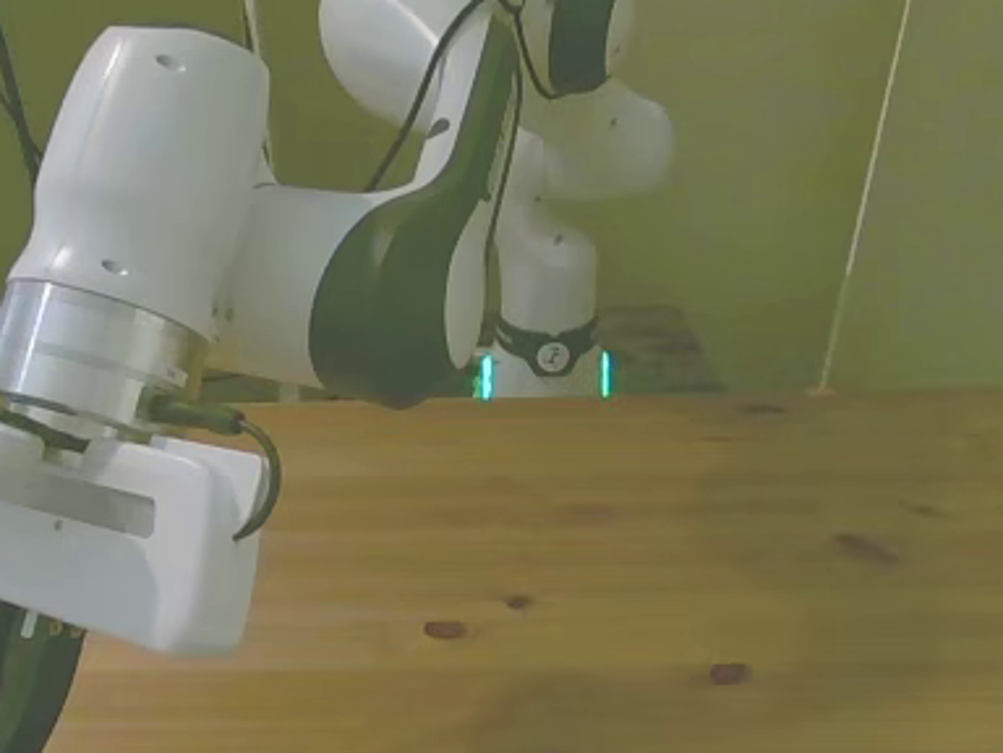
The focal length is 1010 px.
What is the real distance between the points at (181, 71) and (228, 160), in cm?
3.7
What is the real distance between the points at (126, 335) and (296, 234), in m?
0.10
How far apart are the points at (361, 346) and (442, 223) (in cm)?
6.7
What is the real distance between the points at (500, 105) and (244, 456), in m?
0.26
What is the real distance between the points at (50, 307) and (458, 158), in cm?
21.4
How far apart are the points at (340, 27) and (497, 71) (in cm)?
11.4
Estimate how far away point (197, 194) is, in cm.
40.3
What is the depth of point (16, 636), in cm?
40.3
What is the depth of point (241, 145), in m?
0.42
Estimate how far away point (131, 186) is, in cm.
39.2
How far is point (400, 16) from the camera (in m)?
0.56
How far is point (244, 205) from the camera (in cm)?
42.8
